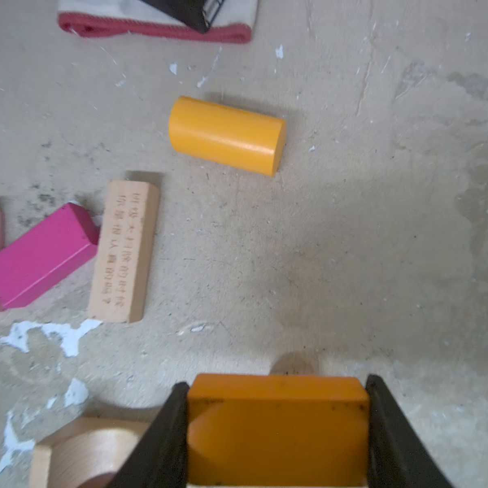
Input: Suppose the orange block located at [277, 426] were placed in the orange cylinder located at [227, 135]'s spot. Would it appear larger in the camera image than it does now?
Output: No
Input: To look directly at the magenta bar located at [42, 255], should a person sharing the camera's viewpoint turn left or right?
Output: Left
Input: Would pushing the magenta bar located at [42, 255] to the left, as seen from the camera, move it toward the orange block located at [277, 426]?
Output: No
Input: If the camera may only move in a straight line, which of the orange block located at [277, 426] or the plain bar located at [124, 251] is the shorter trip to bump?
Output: The orange block
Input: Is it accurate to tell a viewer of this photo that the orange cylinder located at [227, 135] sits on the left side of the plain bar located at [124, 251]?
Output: No
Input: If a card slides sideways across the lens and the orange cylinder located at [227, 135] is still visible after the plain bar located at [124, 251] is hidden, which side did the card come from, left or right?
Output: Left
